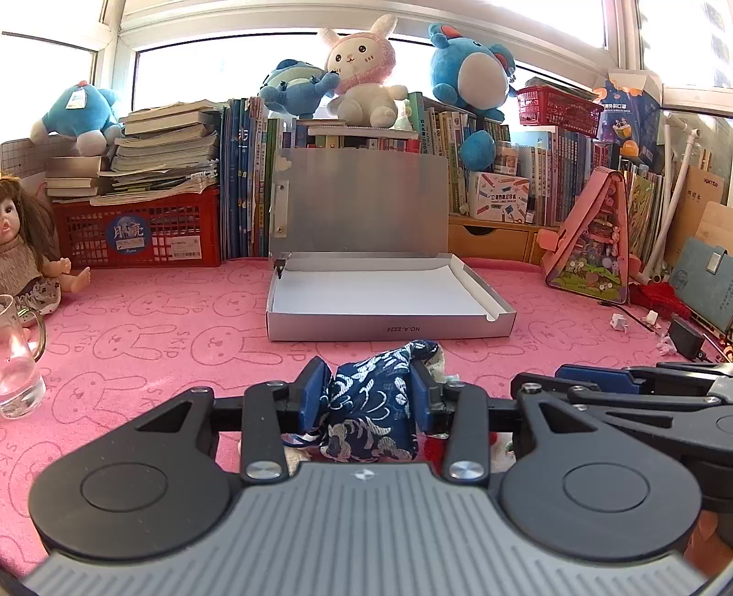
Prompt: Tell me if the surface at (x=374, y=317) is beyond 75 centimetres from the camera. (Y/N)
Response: N

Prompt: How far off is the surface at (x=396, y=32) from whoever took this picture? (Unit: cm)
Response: Around 63.3 centimetres.

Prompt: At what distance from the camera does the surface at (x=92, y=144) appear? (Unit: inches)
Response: 16.6 inches or so.

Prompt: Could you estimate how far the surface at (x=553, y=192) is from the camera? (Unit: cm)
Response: The depth is 66.2 centimetres.

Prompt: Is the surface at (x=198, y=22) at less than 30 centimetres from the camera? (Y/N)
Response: N

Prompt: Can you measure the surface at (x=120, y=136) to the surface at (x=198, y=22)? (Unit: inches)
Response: Looks like 14.8 inches.

